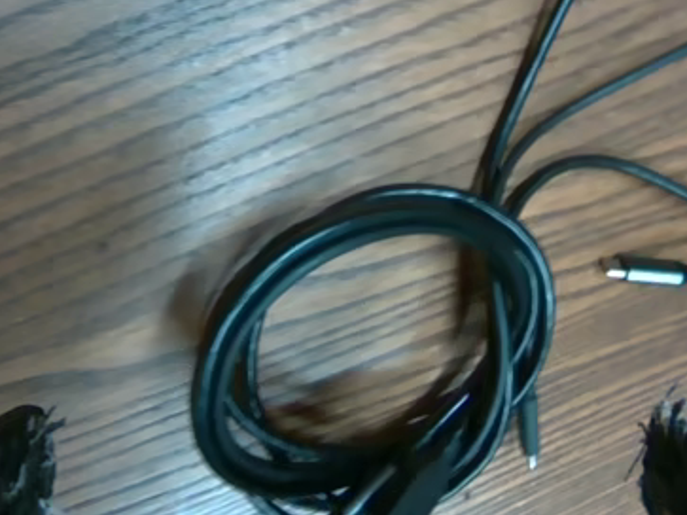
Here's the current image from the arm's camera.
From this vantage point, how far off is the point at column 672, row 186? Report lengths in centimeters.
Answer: Approximately 22.5cm.
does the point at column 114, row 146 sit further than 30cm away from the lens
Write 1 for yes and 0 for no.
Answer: 0
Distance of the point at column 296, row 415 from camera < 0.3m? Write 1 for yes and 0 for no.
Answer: 1
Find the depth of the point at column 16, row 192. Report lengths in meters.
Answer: Roughly 0.162m from the viewpoint.
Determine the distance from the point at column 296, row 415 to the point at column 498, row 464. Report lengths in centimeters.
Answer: They're about 8.3cm apart.
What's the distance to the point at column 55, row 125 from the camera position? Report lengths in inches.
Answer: It's about 6.4in away.
